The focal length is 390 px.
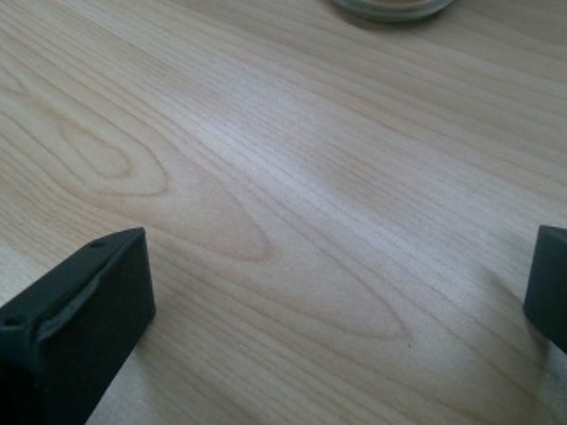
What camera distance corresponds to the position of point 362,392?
7.7cm

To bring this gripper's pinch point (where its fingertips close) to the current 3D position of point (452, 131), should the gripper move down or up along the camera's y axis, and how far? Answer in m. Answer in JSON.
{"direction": "up", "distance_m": 0.029}

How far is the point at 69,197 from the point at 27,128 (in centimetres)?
2.9

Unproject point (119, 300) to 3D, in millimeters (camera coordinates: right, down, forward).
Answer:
(-28, 15, 68)

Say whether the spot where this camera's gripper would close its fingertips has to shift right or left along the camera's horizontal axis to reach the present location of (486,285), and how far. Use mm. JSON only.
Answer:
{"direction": "right", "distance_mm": 32}

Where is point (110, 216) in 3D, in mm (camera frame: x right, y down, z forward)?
(-43, 1, 98)

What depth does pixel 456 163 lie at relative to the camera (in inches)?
3.95

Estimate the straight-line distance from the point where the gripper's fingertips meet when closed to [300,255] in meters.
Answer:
0.023

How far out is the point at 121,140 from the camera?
4.28 inches

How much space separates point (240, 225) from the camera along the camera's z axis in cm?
9.5

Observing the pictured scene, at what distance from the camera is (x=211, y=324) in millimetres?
85

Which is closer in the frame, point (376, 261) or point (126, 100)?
point (376, 261)

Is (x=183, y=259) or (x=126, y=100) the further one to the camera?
(x=126, y=100)

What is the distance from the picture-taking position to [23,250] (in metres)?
0.096

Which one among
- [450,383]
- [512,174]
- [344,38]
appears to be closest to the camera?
[450,383]

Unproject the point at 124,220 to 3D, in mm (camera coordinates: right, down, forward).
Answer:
(-39, 2, 98)

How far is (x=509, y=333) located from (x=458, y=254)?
20mm

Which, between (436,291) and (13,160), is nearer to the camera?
(436,291)

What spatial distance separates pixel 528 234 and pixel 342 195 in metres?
0.046

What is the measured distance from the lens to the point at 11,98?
0.118 m

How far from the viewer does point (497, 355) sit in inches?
3.10

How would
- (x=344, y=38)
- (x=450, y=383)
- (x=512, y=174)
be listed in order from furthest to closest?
(x=344, y=38) > (x=512, y=174) > (x=450, y=383)

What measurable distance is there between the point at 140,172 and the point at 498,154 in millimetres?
96

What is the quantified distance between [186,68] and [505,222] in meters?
0.101

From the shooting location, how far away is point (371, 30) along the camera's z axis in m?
0.125

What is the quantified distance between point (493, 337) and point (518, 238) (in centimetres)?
2.6

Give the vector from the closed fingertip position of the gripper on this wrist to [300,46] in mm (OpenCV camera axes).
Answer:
(-8, -59, 11)
